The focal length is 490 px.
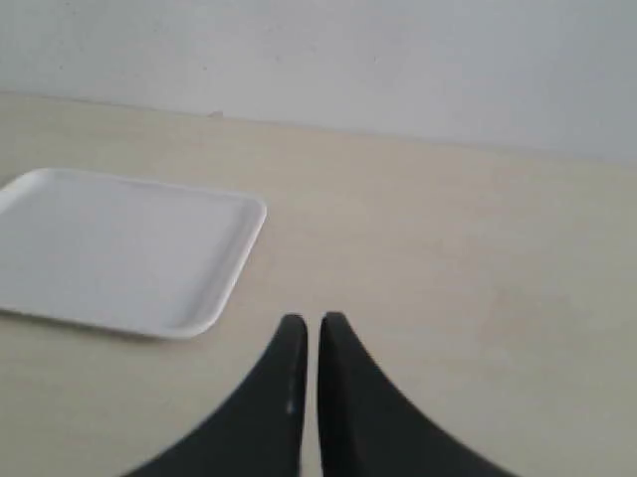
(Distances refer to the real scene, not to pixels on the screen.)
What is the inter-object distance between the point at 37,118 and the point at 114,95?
10.6 cm

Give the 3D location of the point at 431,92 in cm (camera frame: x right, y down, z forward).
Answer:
(14.9, -16.3, 63.9)

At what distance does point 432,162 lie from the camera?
63.9 centimetres

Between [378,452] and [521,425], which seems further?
[521,425]

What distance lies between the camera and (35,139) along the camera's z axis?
2.013 feet

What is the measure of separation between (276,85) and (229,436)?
0.64 meters

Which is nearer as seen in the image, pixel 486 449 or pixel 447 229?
pixel 486 449

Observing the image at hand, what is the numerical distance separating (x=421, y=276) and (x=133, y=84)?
0.50m

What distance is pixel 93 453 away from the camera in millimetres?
286

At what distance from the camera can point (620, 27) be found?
1.850ft

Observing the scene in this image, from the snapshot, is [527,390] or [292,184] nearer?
[527,390]

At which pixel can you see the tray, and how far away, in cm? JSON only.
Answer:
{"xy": [119, 248], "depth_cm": 44.0}

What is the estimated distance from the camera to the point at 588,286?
44.7cm

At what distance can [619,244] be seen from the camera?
50.9cm

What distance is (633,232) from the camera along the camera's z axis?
530 millimetres

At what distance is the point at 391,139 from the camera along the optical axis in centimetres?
68.8

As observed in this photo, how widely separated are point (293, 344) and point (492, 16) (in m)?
0.59

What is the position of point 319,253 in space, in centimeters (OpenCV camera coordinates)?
(0.3, 3.4, 45.9)
